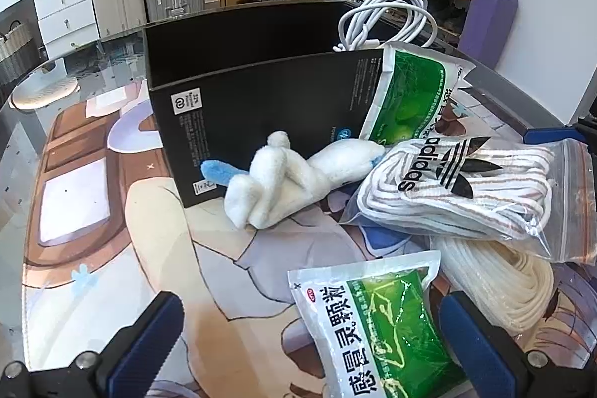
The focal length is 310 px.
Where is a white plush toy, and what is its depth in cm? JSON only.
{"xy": [282, 182], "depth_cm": 13.7}
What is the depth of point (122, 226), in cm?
14.9
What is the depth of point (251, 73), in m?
0.124
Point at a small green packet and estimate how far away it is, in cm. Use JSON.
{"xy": [390, 369], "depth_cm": 10.4}
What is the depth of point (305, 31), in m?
0.234
